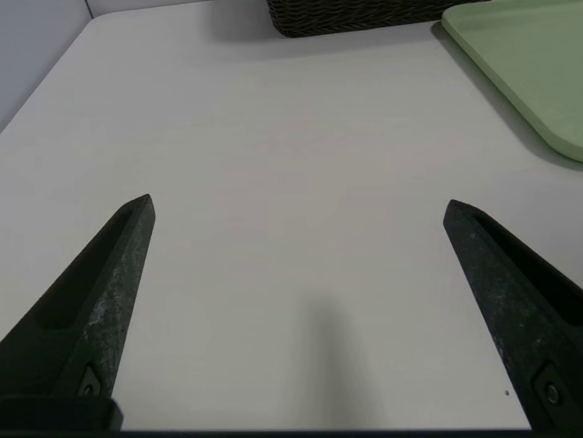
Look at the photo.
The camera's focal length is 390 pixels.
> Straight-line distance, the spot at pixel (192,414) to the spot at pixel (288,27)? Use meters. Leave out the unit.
0.384
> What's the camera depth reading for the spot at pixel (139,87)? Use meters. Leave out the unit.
0.377
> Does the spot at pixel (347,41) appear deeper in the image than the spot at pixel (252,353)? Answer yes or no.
Yes.
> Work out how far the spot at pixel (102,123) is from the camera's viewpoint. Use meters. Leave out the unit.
0.337
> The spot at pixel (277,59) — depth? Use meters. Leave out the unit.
0.393
